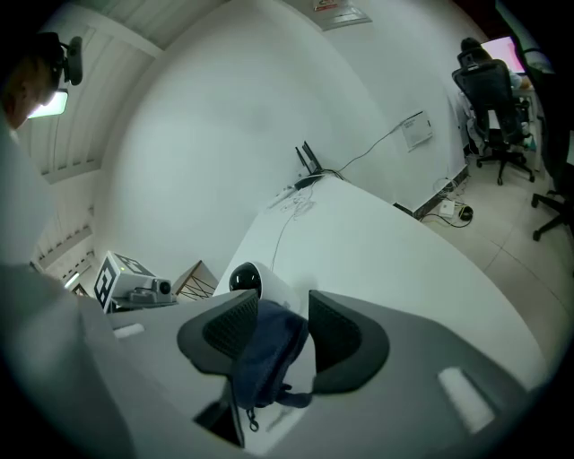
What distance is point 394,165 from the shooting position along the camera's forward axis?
31.50 inches

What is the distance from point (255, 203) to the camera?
3.651 ft

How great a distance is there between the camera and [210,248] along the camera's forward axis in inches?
52.10

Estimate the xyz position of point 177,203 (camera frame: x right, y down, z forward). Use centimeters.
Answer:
(-105.3, -21.0, 110.6)

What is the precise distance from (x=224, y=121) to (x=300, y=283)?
1.162 m

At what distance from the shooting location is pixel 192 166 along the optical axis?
37.98 inches

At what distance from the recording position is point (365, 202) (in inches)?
12.27

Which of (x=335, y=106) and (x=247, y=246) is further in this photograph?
(x=335, y=106)

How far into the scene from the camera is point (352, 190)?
406 millimetres

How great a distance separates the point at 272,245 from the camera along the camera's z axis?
18.16 inches

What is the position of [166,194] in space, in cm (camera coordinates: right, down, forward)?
(-116.6, -30.0, 106.0)

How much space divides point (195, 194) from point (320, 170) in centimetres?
105.9

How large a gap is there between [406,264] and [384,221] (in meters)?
0.106

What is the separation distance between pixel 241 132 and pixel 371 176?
1.006 m

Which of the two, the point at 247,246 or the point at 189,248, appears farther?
the point at 189,248

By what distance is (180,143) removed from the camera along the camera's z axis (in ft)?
2.858

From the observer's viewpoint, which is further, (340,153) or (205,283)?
(205,283)

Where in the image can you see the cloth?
(265, 355)
